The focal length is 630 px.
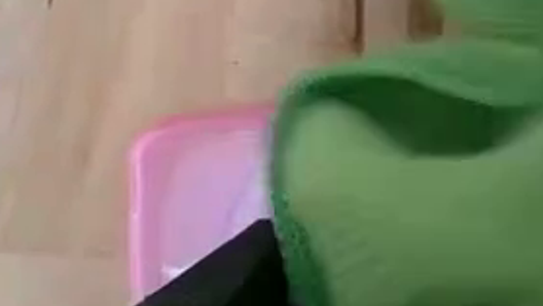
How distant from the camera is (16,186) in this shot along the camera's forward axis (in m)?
0.116

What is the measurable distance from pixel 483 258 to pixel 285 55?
60 millimetres

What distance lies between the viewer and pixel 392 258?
0.227 feet

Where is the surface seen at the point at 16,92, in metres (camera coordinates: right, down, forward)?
(-0.045, -0.011, 0.117)

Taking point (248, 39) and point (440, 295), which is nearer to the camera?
point (440, 295)

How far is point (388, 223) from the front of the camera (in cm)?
7.0

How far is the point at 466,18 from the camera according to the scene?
10.0cm

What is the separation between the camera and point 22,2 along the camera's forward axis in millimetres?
121

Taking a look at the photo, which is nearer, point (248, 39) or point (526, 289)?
point (526, 289)

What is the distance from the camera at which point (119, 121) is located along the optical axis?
113 millimetres

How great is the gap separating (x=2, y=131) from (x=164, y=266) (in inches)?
1.52

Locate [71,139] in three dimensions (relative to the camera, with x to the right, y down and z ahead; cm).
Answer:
(-3.4, -0.2, 11.4)

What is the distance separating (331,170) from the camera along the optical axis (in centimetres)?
7.8

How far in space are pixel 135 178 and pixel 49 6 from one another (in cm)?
3.7

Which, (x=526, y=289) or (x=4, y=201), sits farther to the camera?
(x=4, y=201)

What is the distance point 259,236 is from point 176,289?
0.021m

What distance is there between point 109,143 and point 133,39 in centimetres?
1.9

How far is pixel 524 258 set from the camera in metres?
0.060

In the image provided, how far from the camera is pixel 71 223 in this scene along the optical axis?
111 mm

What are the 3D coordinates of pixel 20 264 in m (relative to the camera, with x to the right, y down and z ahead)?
(-0.042, 0.019, 0.113)

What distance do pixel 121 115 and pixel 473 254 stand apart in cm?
7.1
